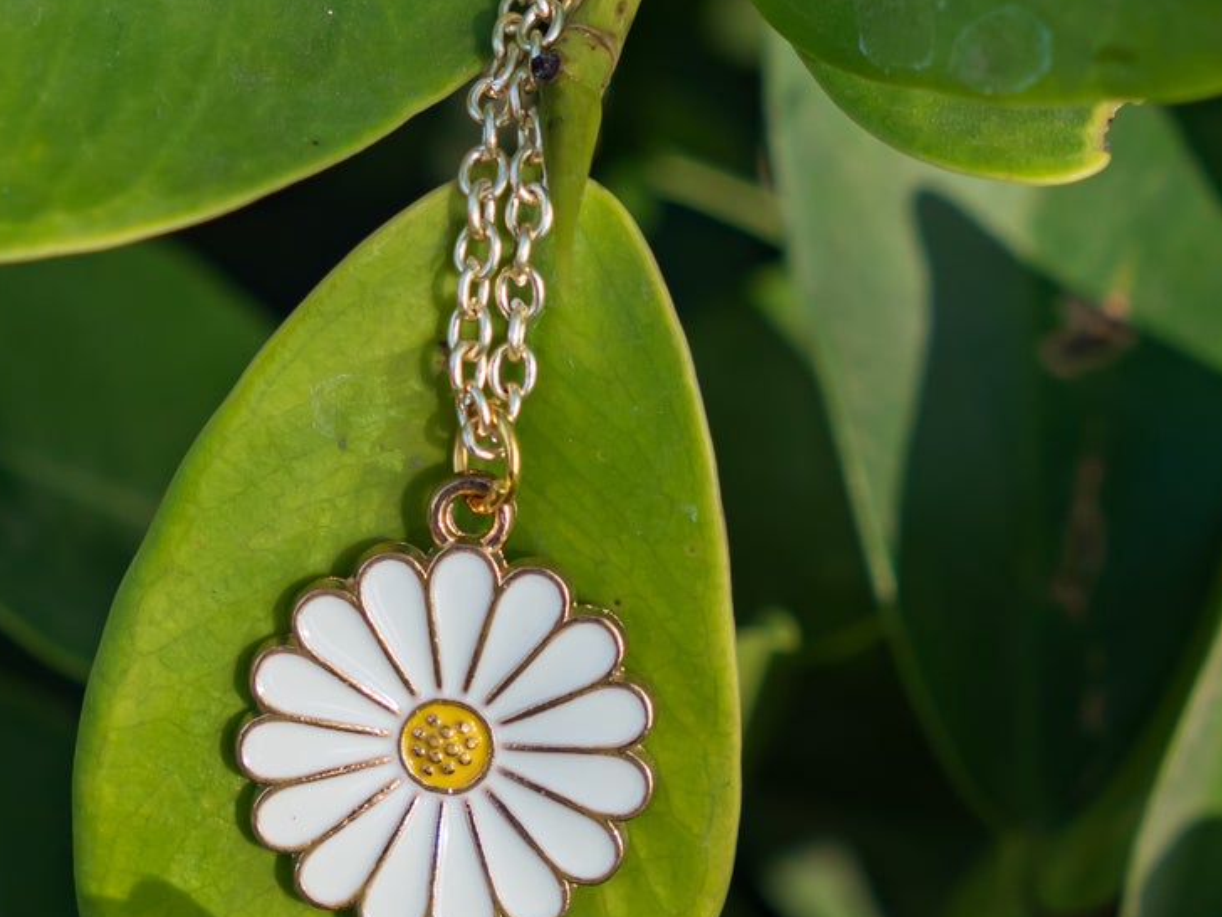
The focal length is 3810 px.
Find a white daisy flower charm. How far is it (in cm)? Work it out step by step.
Location: (447, 748)
Edges: (250, 689), (643, 803)
Size in pixels = sqrt((643 - 250)**2 + (803 - 689)**2) = 409 px
Actual size ~ 1.9 cm
Distance from the camera = focal length * actual size / size in pixels = 3810 * 1.9 / 409 = 17.7 cm
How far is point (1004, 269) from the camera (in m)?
0.23
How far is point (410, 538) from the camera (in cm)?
18.2
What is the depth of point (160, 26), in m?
0.17
